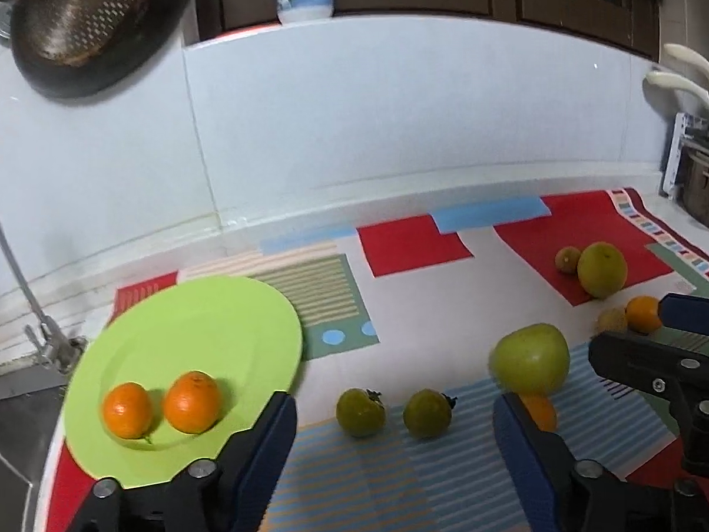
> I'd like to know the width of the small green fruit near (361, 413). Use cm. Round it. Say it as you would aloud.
Three centimetres
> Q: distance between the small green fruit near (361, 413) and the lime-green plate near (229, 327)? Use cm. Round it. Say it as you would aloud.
Fifteen centimetres
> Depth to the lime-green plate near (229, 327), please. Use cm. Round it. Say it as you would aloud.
Twenty-eight centimetres
